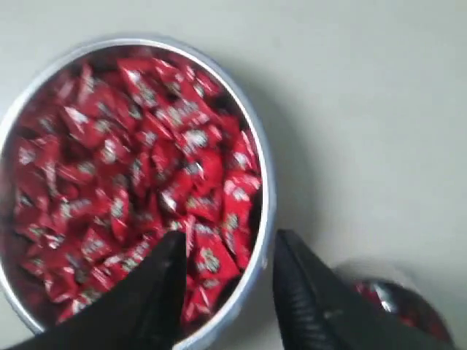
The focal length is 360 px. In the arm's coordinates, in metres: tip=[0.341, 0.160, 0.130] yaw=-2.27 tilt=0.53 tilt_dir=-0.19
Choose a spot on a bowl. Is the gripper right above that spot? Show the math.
Bowl: pixel (36, 313)
Where the gripper would land: (283, 223)
Offset right in the image ≈ -0.178 m
Offset up in the image ≈ -0.068 m
Image right, in the arm's axes = (cos(yaw), sin(yaw)) = (cos(-2.27), sin(-2.27)) = (-0.644, -0.765)
Image up, in the arm's axes = (-sin(yaw), cos(yaw)) = (0.765, -0.644)
Move = offset right * image right + offset up * image up = -0.178 * (-0.644, -0.765) + (-0.068) * (0.765, -0.644) = (0.063, 0.180) m
Goal = tip + move = (0.341, 0.160) + (0.063, 0.180) = (0.404, 0.340) m
Length of the move = sqrt(0.063^2 + 0.180^2) = 0.191 m
Lined up (within 0.02 m)? 0.191 >= 0.02, so no
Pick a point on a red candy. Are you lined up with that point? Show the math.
Red candy: pixel (128, 154)
Where the gripper would land: (283, 223)
Offset right in the image ≈ -0.116 m
Offset up in the image ≈ 0.050 m
Image right, in the arm's axes = (cos(yaw), sin(yaw)) = (cos(-2.27), sin(-2.27)) = (-0.644, -0.765)
Image up, in the arm's axes = (-sin(yaw), cos(yaw)) = (0.765, -0.644)
Move = offset right * image right + offset up * image up = -0.116 * (-0.644, -0.765) + 0.050 * (0.765, -0.644) = (0.113, 0.057) m
Goal = tip + move = (0.341, 0.160) + (0.113, 0.057) = (0.454, 0.217) m
Length of the move = sqrt(0.113^2 + 0.057^2) = 0.127 m
Lined up (within 0.02 m)? 0.127 >= 0.02, so no
